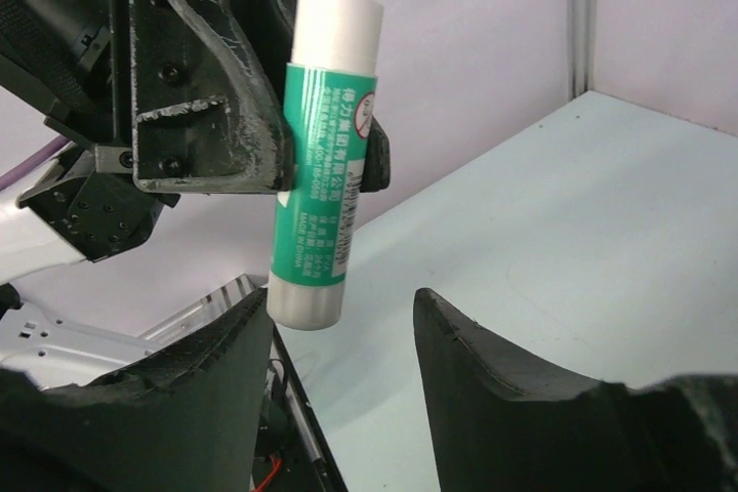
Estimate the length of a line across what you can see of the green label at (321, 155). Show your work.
Physical span ≈ 4.6 cm
Edges: (305, 285), (332, 71)
Span in pixels = √((332 − 305)² + (285 − 71)²) = 216 px
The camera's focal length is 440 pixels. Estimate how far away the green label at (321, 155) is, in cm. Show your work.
Distance = focal length × physical span ÷ span in pixels = 440 × 4.6 ÷ 216 = 9.4 cm
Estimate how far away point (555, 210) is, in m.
0.63
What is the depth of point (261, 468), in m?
0.50
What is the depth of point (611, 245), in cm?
56.2
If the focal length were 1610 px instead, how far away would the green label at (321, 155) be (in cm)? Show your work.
Distance = focal length × physical span ÷ span in pixels = 1610 × 4.6 ÷ 216 = 34.3 cm
